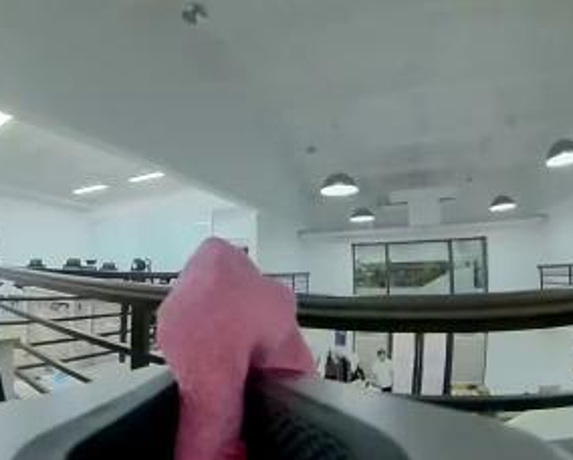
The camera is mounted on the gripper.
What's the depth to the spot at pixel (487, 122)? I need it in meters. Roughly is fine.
4.69 meters
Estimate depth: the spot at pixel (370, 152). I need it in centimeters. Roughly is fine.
575 centimeters
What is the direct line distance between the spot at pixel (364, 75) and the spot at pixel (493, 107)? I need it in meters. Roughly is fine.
2.27 meters
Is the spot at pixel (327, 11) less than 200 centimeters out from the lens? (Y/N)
N
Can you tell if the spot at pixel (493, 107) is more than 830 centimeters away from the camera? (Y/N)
N
